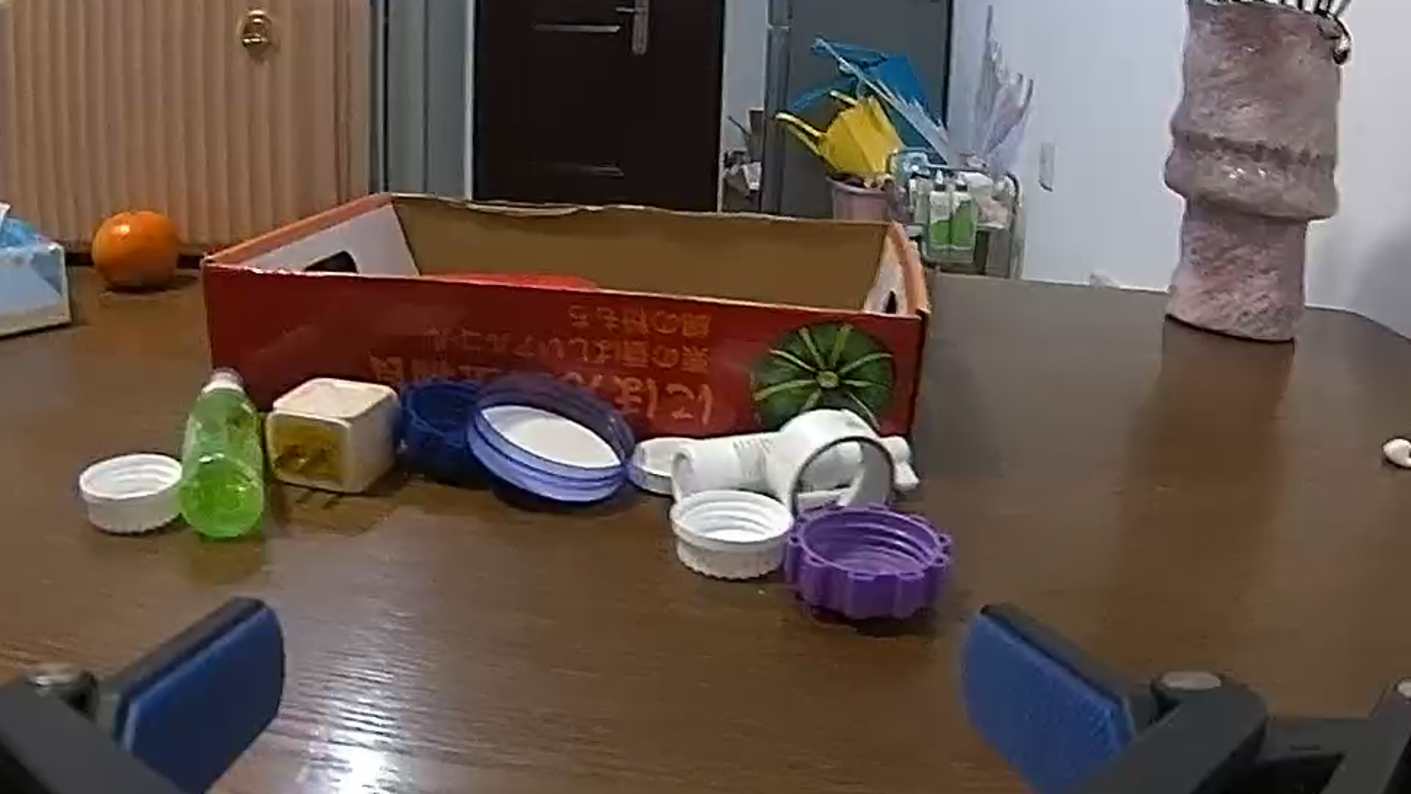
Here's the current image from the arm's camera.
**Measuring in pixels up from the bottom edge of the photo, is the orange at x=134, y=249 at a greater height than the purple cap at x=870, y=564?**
yes

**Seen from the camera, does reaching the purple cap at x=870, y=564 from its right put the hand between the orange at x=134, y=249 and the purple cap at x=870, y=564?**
no

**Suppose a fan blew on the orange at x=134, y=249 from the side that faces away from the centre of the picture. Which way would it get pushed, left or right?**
right

